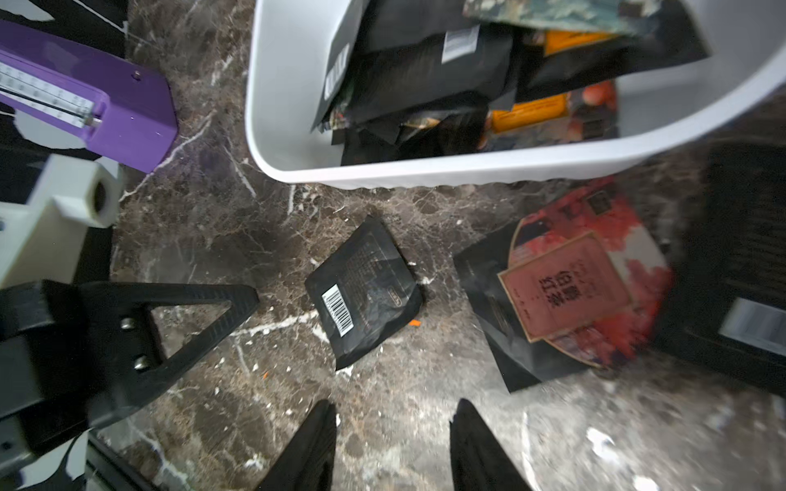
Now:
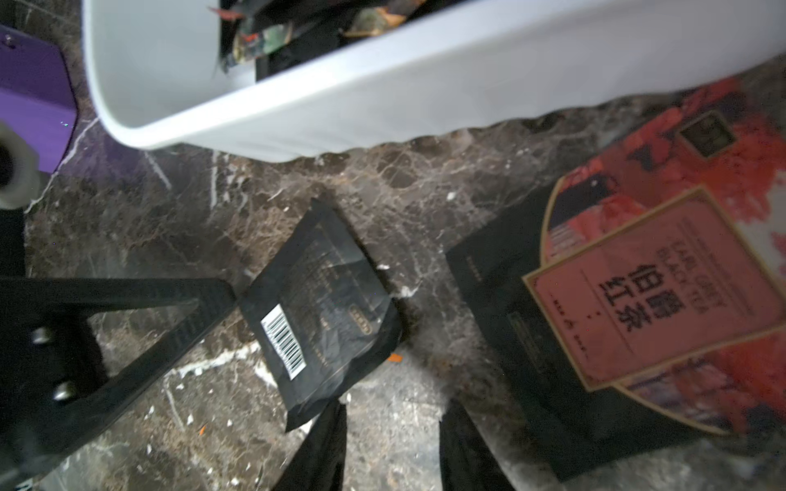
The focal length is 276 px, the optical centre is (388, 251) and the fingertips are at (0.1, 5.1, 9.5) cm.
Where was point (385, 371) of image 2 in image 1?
[408, 331]
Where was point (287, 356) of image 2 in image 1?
[340, 320]
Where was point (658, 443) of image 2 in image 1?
[566, 373]
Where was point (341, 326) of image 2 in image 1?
[380, 300]
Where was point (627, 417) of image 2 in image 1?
[550, 357]
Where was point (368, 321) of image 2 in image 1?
[400, 298]
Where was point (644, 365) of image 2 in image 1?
[560, 327]
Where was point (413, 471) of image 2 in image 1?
[421, 398]
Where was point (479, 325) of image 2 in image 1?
[470, 303]
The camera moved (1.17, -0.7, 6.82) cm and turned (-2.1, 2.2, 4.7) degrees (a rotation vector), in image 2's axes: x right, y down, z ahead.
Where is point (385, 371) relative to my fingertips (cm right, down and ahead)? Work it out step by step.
Same point in image 1: (408, 331)
Lens distortion: small
With the camera's turn undone = (408, 331) rotated by (2.1, -2.2, -4.7) degrees = (403, 319)
Parallax in y = 319 − 371 = -52 px
Pixels from centre = 319 − 251 = 68 px
Depth = (focal length × move down − pixels from centre × move ahead) ÷ parallax = (276 × (-0.7) − 68 × 6.82) ÷ (-52) = (-193.2 − 463.76) ÷ (-52) = -656.96 ÷ (-52) = 12.6 cm
Right of the camera ≈ -0.2 cm
Down from the camera ≈ 5.1 cm
From the fingertips = (right, down, depth) − fingertips = (-0.2, 5.1, 12.6) − (0.1, 5.1, 9.5) = (-0.3, 0.0, 3.1) cm
Is that point where the fingertips would close? no
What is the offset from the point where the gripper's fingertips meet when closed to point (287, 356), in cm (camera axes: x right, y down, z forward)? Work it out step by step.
Same point in image 1: (340, 320)
Lens distortion: small
With the camera's turn undone = (340, 320) rotated by (2.1, -2.2, -4.7) degrees = (335, 314)
Parallax in x = 335 − 287 = 48 px
Pixels from centre = 335 − 388 = -53 px
Depth = (focal length × move right − pixels from centre × move ahead) ÷ parallax = (276 × 1.17 − (-53) × 6.82) ÷ 48 = (322.92 − (-361.46)) ÷ 48 = 684.38 ÷ 48 = 14.3 cm
Right of the camera ≈ -5.2 cm
Down from the camera ≈ 5.0 cm
From the fingertips = (right, down, depth) − fingertips = (-5.2, 5.0, 14.3) − (0.1, 5.1, 9.5) = (-5.3, -0.1, 4.8) cm
Is that point where the fingertips would close? no
